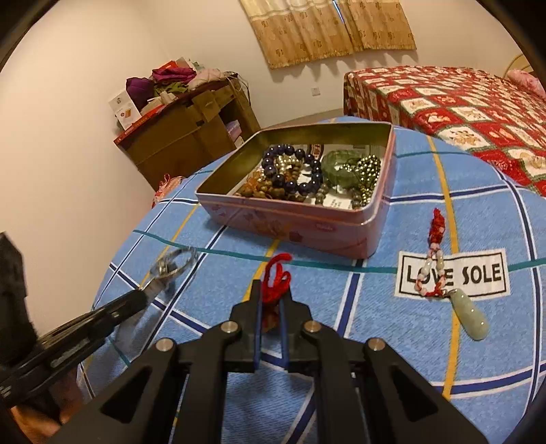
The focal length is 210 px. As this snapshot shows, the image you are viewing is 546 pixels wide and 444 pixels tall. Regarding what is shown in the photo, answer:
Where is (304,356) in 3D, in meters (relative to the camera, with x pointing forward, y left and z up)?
(0.068, -0.014, -0.046)

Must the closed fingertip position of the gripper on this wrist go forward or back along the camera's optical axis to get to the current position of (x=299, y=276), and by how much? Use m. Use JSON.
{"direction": "forward", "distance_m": 0.031}

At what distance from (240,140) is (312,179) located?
1668 millimetres

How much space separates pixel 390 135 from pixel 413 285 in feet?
0.45

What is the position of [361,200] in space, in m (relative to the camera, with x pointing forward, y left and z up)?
(0.177, -0.087, 0.029)

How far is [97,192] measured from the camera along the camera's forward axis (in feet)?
3.00

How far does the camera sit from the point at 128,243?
312 millimetres

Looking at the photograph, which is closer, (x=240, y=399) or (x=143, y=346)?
(x=240, y=399)

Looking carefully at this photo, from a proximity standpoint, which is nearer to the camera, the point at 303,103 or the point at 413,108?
the point at 413,108

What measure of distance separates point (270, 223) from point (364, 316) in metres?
0.11

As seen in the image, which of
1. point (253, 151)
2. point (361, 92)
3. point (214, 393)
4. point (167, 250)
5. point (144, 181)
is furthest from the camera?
point (144, 181)

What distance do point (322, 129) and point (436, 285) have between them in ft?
0.72

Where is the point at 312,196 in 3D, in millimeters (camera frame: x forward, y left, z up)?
(214, -48, 39)

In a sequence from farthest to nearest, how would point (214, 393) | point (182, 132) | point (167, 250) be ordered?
point (182, 132), point (167, 250), point (214, 393)

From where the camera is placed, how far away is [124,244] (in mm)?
318

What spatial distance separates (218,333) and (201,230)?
201mm

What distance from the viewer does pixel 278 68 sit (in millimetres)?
1557

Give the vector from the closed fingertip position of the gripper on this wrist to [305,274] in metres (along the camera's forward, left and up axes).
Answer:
(0.030, -0.029, 0.004)

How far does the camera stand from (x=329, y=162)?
21.3 centimetres

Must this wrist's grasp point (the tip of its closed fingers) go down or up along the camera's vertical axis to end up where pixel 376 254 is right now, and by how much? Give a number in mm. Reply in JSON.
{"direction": "up", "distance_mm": 20}

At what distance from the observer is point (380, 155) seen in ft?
0.68

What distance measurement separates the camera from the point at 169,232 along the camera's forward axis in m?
0.29

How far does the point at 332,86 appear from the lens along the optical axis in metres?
1.62

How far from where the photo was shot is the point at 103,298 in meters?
0.23

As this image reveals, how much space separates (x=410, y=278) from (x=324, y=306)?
6.5 cm

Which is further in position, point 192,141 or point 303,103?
point 303,103

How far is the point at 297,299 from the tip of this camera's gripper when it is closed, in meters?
0.03
